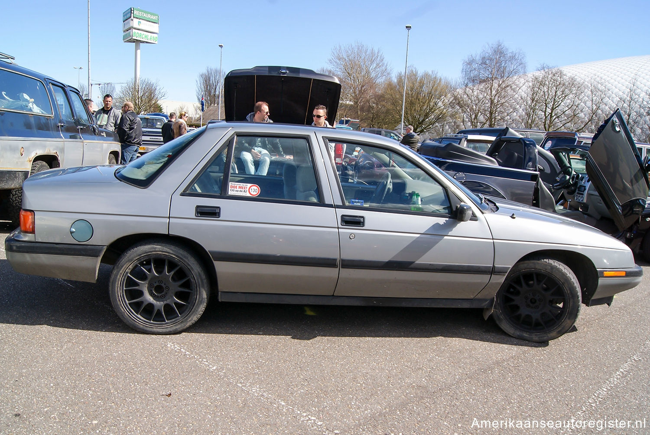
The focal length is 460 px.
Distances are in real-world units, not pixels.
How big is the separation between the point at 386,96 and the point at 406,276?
41.4 meters

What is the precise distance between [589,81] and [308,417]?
57933 mm

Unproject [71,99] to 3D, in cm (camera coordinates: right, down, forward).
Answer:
(-393, -184, 707)

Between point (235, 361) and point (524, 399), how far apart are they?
1892mm

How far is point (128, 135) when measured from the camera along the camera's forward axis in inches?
371

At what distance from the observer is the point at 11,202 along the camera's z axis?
5.98 meters

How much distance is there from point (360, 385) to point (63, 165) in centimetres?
565

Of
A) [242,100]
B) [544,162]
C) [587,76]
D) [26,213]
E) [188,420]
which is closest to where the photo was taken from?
[188,420]

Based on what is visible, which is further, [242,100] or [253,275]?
[242,100]

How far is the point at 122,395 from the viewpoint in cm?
260

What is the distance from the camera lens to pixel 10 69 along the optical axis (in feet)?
19.1

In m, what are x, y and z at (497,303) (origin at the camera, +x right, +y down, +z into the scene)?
(1.44, 0.72, 3.81)

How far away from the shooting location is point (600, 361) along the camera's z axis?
3496mm

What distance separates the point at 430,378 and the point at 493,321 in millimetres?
1323

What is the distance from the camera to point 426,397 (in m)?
2.83

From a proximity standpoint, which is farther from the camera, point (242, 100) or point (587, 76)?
point (587, 76)

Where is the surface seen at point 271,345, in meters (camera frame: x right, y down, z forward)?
(-0.40, 0.94, 3.36)

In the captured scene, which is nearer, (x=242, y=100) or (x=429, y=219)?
(x=429, y=219)

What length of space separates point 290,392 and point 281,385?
92mm

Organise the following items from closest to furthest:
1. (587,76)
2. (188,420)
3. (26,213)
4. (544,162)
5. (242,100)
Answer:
(188,420) → (26,213) → (242,100) → (544,162) → (587,76)

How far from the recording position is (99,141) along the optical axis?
24.5ft

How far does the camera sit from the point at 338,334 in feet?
11.9

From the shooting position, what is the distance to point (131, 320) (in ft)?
11.0
